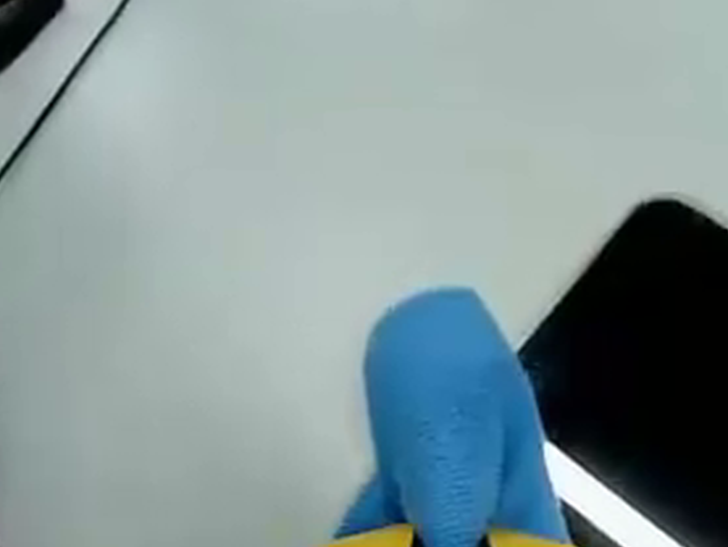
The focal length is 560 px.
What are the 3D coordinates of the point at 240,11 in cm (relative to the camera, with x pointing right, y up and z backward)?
(-7.0, 14.3, -27.6)

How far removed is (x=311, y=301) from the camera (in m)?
0.175

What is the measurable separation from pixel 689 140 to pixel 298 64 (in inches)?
6.60

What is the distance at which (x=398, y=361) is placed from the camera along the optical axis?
0.426 feet

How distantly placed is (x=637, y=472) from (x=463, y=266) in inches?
3.13

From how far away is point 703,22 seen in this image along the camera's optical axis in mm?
204

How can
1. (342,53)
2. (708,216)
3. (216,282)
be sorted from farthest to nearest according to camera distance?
(342,53) > (216,282) > (708,216)

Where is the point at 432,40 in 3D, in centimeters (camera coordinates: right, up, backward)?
(2.8, 10.2, -22.6)

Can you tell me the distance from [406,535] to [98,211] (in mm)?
191

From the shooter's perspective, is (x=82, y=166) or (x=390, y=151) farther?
(x=82, y=166)

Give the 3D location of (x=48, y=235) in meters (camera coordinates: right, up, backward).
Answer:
(-0.145, 0.018, -0.226)

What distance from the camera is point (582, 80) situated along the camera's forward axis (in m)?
0.198

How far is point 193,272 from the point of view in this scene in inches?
7.57

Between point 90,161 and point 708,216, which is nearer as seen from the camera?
point 708,216

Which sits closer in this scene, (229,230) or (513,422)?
(513,422)

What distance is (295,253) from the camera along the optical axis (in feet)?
0.606

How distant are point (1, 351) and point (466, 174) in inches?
8.01

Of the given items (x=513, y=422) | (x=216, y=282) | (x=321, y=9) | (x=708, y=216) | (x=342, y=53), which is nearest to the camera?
(x=513, y=422)

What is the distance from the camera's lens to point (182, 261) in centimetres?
19.6

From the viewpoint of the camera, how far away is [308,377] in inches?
6.38

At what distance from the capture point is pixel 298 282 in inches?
7.05

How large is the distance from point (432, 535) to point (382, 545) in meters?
0.012

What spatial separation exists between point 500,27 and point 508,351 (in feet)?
0.517
